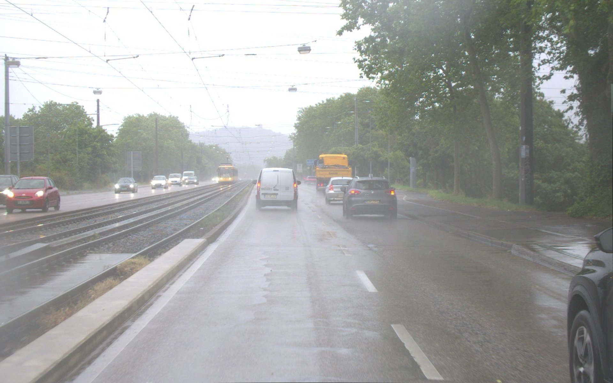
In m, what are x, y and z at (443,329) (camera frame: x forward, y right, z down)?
(10.86, 1.38, 1.40)

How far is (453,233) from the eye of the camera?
93.5 feet

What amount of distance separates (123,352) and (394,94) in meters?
44.3

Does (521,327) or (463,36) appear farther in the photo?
(463,36)

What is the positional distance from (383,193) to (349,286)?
20988mm

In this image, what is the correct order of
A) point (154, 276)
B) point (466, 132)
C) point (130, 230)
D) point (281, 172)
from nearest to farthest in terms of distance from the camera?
1. point (154, 276)
2. point (130, 230)
3. point (281, 172)
4. point (466, 132)

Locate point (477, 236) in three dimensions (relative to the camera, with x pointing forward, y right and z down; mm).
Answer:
(26340, 4161, 1174)

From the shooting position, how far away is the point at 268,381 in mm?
8112

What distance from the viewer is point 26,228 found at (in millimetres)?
32214

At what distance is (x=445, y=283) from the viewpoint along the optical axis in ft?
50.6

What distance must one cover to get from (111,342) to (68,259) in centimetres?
1051

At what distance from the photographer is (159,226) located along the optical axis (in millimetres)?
33202

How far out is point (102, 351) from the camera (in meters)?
9.25

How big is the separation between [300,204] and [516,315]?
32444mm

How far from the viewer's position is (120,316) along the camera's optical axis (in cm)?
1083

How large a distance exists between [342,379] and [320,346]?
1499 mm

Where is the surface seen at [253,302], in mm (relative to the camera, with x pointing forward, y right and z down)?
(12964, -608, 1353)

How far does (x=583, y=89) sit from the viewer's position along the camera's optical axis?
3200cm

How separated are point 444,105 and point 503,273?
4238 cm

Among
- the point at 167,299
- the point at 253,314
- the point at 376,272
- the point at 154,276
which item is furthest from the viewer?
the point at 376,272

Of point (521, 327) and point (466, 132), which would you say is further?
point (466, 132)

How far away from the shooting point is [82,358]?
856cm

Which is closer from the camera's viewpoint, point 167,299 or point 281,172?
point 167,299
